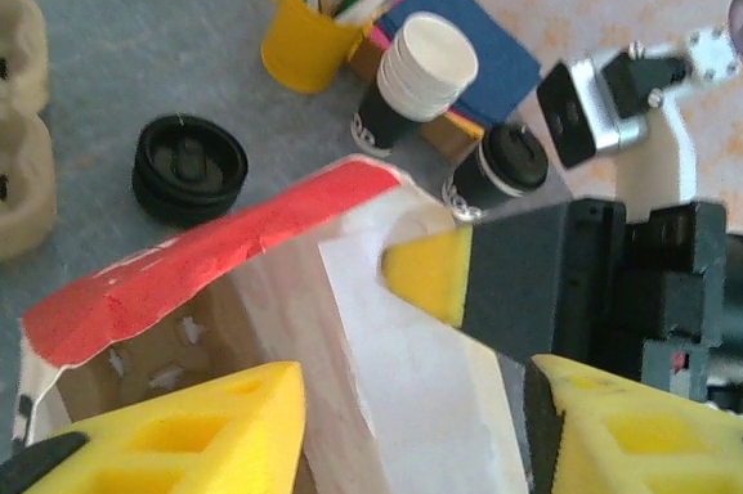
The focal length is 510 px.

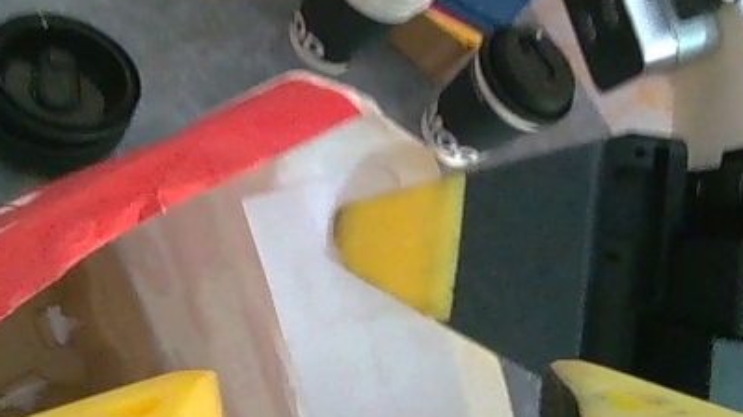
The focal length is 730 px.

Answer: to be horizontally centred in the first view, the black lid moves right.
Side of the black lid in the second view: left.
